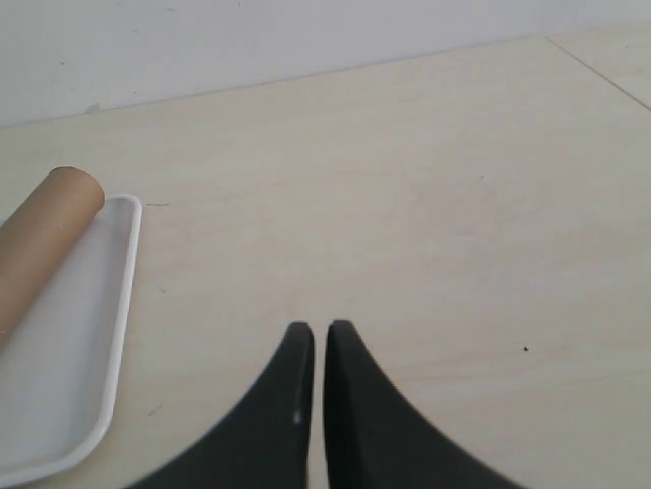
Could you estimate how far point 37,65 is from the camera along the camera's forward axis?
0.610 metres

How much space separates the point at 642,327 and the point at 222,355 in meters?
0.255

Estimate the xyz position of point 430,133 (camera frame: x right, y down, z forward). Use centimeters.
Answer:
(10.8, -9.0, 50.6)

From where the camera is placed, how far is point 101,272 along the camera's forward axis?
40.2cm

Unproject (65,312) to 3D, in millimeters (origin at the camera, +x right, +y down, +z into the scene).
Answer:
(-190, 65, 372)

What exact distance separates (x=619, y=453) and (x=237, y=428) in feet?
0.803

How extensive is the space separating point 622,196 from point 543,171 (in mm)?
62

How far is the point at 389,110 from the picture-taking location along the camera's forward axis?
0.558 metres

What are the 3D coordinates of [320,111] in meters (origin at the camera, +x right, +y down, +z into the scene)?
(-0.003, -0.128, 0.578)

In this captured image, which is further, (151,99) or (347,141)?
(151,99)

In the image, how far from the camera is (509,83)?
571mm

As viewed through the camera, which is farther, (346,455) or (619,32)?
(619,32)

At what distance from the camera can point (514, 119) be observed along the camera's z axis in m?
0.505

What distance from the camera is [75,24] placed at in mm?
588

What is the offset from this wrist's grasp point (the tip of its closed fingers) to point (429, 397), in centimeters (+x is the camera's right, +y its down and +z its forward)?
(5.9, 6.5, 16.0)

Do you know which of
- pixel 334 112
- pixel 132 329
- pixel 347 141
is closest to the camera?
pixel 132 329

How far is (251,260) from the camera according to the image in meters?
0.390

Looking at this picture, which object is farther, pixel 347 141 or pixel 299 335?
pixel 347 141

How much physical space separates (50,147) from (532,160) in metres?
0.529

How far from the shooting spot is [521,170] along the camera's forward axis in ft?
1.431

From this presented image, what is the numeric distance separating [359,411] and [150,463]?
0.785 feet

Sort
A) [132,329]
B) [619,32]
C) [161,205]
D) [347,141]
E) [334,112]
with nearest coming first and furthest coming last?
[132,329]
[161,205]
[347,141]
[334,112]
[619,32]

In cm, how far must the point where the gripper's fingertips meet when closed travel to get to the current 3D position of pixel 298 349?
2.2

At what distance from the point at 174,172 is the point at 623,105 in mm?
451

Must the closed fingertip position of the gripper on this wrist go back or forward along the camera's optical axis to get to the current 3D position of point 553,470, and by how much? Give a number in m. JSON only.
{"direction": "forward", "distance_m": 0.122}

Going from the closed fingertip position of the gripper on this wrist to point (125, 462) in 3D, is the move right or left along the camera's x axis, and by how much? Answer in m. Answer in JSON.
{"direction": "left", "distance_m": 0.107}

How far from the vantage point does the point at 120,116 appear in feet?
2.098
